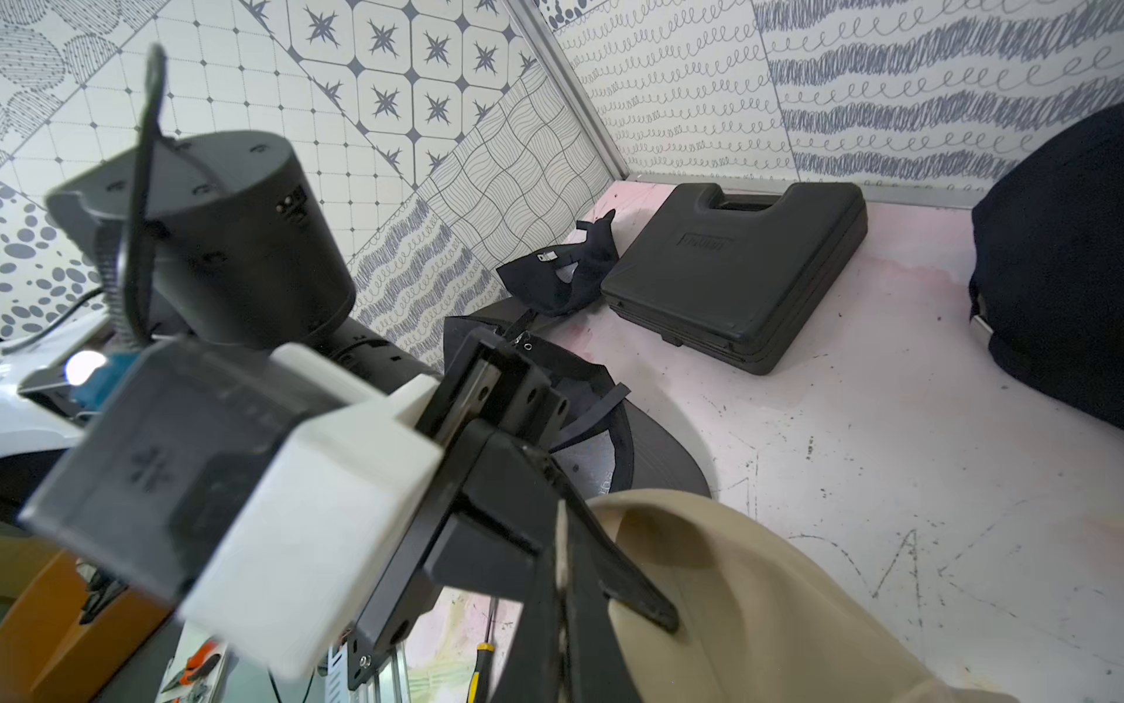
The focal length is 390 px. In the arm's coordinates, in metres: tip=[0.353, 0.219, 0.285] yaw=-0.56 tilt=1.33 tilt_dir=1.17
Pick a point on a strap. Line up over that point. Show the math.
Strap: pixel (595, 418)
Spot straight below the gripper: (559, 568)
Error right in the picture ≈ -0.092 m, after correcting for the viewing angle (in raw pixels, the point is right of the landing spot)
Error up in the picture ≈ 0.216 m
Picture right, in the arm's axes = (cos(yaw), sin(yaw)) = (cos(-0.56), sin(-0.56)) = (0.847, -0.531)
Picture up, in the arm's axes = (-sin(yaw), cos(yaw)) = (0.531, 0.847)
Move = error right × picture right + error up × picture up = -0.092 × (0.847, -0.531) + 0.216 × (0.531, 0.847) = (0.037, 0.232) m
New position = tip + move = (0.353, 0.219) + (0.037, 0.232) = (0.390, 0.451) m
Distance to move = √(0.037² + 0.232²) = 0.235 m
Already lined up (within 0.02 m)? 0.235 ≥ 0.02, so no
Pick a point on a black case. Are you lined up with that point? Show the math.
Black case: pixel (732, 265)
Spot straight below the gripper: (559, 568)
Error right in the picture ≈ 0.085 m
Error up in the picture ≈ 0.312 m
Picture right, in the arm's axes = (cos(yaw), sin(yaw)) = (cos(-0.56), sin(-0.56)) = (0.847, -0.531)
Picture up, in the arm's axes = (-sin(yaw), cos(yaw)) = (0.531, 0.847)
Move = error right × picture right + error up × picture up = 0.085 × (0.847, -0.531) + 0.312 × (0.531, 0.847) = (0.238, 0.219) m
New position = tip + move = (0.353, 0.219) + (0.238, 0.219) = (0.591, 0.438) m
Distance to move = √(0.238² + 0.219²) = 0.323 m
Lined up (within 0.02 m)? 0.323 ≥ 0.02, so no
